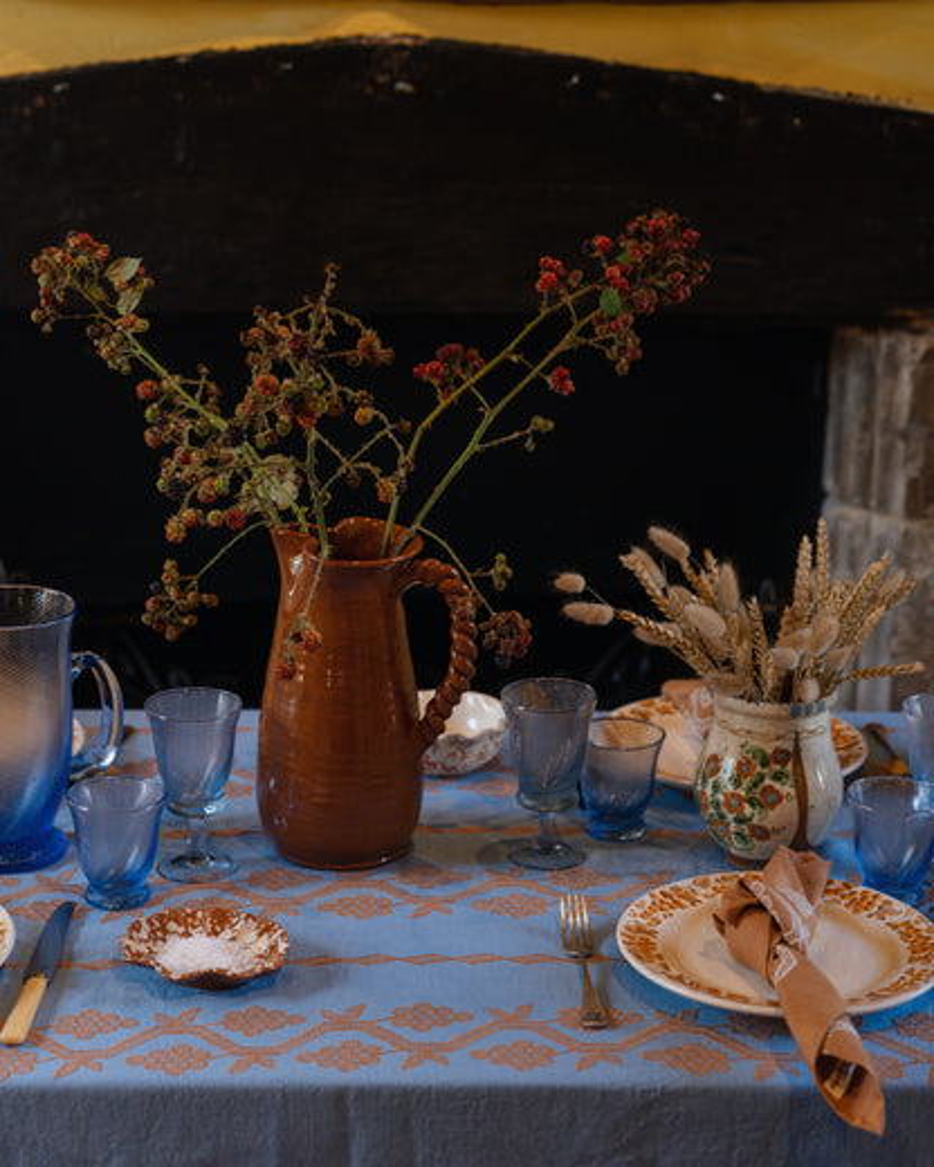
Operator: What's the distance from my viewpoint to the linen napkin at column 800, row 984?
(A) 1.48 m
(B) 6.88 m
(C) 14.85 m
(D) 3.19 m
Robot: A
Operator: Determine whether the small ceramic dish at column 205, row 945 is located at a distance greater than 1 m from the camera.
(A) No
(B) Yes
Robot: B
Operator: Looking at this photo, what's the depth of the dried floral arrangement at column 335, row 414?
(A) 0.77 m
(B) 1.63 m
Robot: B
